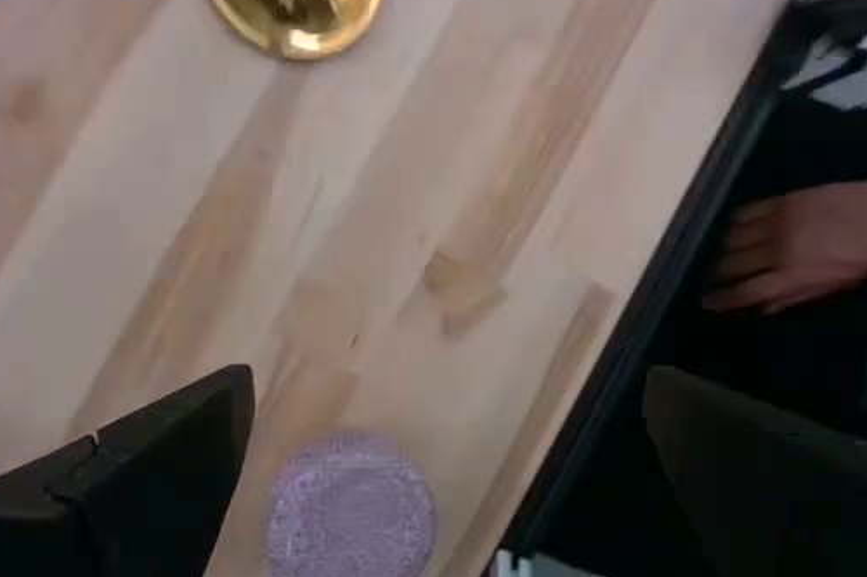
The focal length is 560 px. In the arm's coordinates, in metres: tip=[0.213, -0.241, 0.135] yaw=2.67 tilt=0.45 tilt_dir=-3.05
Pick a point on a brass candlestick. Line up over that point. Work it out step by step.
Brass candlestick: at (302, 14)
Spot straight below the gripper: (301, 298)
Error right in the picture: about 0.000 m
Error up in the picture: about 0.113 m
Picture right, in the arm's axes = (cos(yaw), sin(yaw)) = (cos(2.67), sin(2.67)) = (-0.891, 0.454)
Picture up, in the arm's axes = (-sin(yaw), cos(yaw)) = (-0.454, -0.891)
Move = error right * picture right + error up * picture up = 0.000 * (-0.891, 0.454) + 0.113 * (-0.454, -0.891) = (-0.051, -0.101) m
Target = tip + move = (0.213, -0.241) + (-0.051, -0.101) = (0.162, -0.342) m
Distance to move = sqrt((-0.051)^2 + (-0.101)^2) = 0.113 m
Already lined up (within 0.02 m)? 0.113 >= 0.02, so no
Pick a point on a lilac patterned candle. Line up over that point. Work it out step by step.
Lilac patterned candle: at (352, 512)
Spot straight below the gripper: (301, 298)
Error right in the picture: about 0.009 m
Error up in the picture: about -0.079 m
Picture right, in the arm's axes = (cos(yaw), sin(yaw)) = (cos(2.67), sin(2.67)) = (-0.891, 0.454)
Picture up, in the arm's axes = (-sin(yaw), cos(yaw)) = (-0.454, -0.891)
Move = error right * picture right + error up * picture up = 0.009 * (-0.891, 0.454) + (-0.079) * (-0.454, -0.891) = (0.028, 0.074) m
Target = tip + move = (0.213, -0.241) + (0.028, 0.074) = (0.241, -0.167) m
Distance to move = sqrt(0.028^2 + 0.074^2) = 0.079 m
Already lined up (within 0.02 m)? 0.079 >= 0.02, so no
